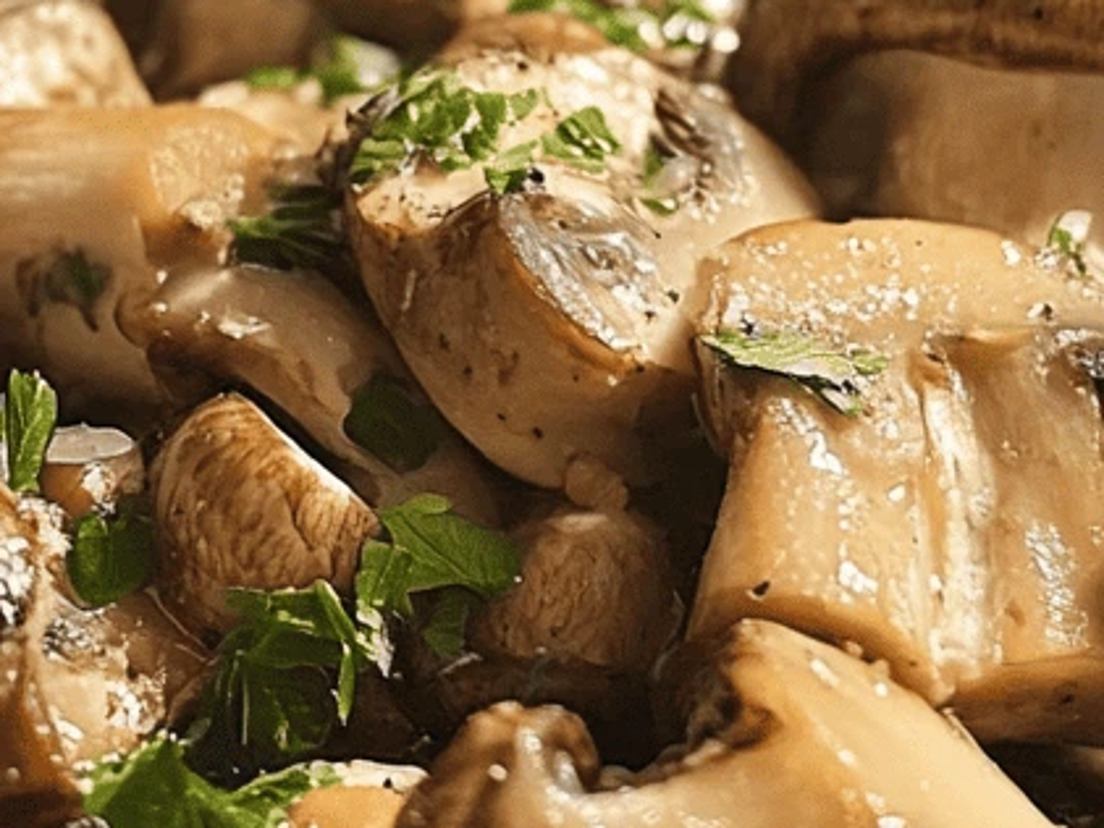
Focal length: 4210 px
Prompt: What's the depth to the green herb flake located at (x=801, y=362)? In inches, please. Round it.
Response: The distance from the camera to the green herb flake located at (x=801, y=362) comes out to 10 in.

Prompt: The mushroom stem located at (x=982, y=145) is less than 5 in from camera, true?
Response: no

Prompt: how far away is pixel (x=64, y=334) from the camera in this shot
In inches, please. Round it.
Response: The range from the camera to pixel (x=64, y=334) is 11 in.

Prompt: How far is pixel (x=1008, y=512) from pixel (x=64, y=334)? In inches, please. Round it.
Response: The distance of pixel (x=1008, y=512) from pixel (x=64, y=334) is about 3 in.

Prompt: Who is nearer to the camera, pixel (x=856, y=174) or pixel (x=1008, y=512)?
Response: Of pixel (x=856, y=174) and pixel (x=1008, y=512), the camera is closer to pixel (x=1008, y=512).

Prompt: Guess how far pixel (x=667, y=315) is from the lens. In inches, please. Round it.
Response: In camera coordinates, pixel (x=667, y=315) has a depth of 10 in.

